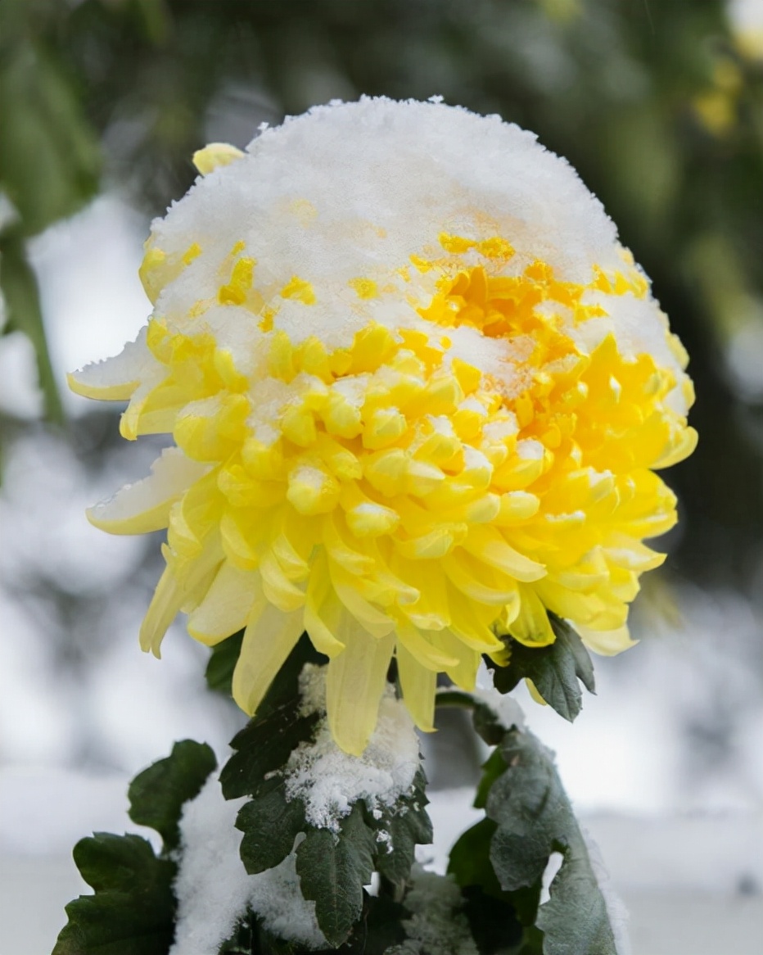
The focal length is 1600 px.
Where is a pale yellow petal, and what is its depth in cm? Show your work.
Position in the image: (356, 688)
Endpoints: (345, 752), (366, 633)
Apparent span = √((366 - 345)² + (752 - 633)²) = 121 px
Actual span ≈ 2.2 cm
Depth = focal length · actual span / apparent span = 1600 · 2.2 / 121 = 29.1 cm
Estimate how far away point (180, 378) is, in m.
0.295
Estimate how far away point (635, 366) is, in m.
0.302
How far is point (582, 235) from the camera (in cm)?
31.2
